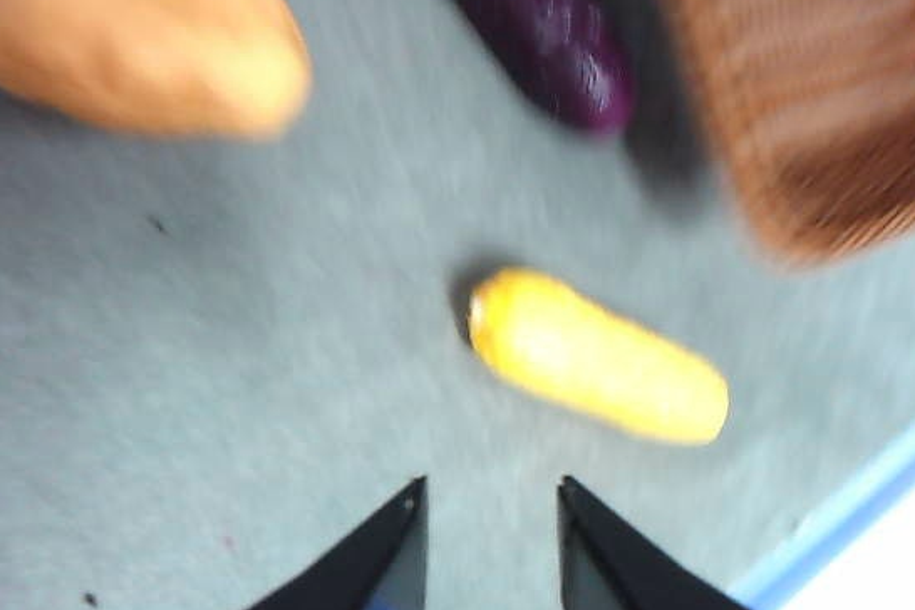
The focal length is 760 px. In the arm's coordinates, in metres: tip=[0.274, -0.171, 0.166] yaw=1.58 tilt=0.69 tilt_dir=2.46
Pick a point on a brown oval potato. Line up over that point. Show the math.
Brown oval potato: pixel (143, 39)
Spot straight below the gripper: (289, 489)
Gap right in the image ≈ -0.058 m
Gap up in the image ≈ 0.125 m
Image right, in the arm's axes = (cos(yaw), sin(yaw)) = (cos(1.58), sin(1.58)) = (-0.009, 1.000)
Image up, in the arm's axes = (-sin(yaw), cos(yaw)) = (-1.000, -0.009)
Move = gap right × image right + gap up × image up = -0.058 × (-0.009, 1.000) + 0.125 × (-1.000, -0.009) = (-0.124, -0.059) m
New position = tip + move = (0.274, -0.171) + (-0.124, -0.059) = (0.150, -0.230) m
Length of the move = √((-0.124)² + (-0.059)²) = 0.137 m
Already lined up (within 0.02 m)? 0.137 ≥ 0.02, so no
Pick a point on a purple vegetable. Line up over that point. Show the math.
Purple vegetable: pixel (550, 37)
Spot straight below the gripper: (289, 489)
Gap right in the image ≈ 0.089 m
Gap up in the image ≈ 0.177 m
Image right, in the arm's axes = (cos(yaw), sin(yaw)) = (cos(1.58), sin(1.58)) = (-0.009, 1.000)
Image up, in the arm's axes = (-sin(yaw), cos(yaw)) = (-1.000, -0.009)
Move = gap right × image right + gap up × image up = 0.089 × (-0.009, 1.000) + 0.177 × (-1.000, -0.009) = (-0.178, 0.087) m
New position = tip + move = (0.274, -0.171) + (-0.178, 0.087) = (0.096, -0.084) m
Length of the move = √((-0.178)² + 0.087²) = 0.198 m
Already lined up (within 0.02 m)? 0.198 ≥ 0.02, so no
